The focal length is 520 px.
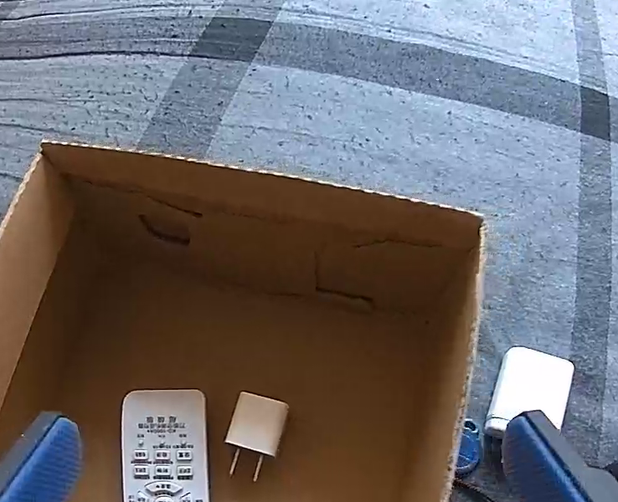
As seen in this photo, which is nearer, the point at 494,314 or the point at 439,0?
the point at 494,314

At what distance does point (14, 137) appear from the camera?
0.378 m

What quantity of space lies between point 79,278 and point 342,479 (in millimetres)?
191

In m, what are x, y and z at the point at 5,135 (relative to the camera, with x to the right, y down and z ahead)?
(-0.260, -0.102, 0.380)

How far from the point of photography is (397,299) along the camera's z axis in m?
0.286

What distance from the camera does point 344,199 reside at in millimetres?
216

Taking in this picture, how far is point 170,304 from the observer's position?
30.7 centimetres

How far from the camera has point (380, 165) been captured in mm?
346

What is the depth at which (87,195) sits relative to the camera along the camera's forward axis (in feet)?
0.842

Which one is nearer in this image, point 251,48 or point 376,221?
point 376,221

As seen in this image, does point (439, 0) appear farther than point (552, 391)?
Yes

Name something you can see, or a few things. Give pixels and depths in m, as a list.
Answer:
- box (460, 356): 0.197 m

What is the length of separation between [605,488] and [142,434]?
0.231 metres

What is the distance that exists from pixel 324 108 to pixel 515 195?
15.0 centimetres

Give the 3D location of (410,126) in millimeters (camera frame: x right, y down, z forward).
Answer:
(74, -90, 361)

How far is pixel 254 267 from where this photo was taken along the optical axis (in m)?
0.288

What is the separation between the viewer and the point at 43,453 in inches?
3.57

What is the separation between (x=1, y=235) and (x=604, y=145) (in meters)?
0.407
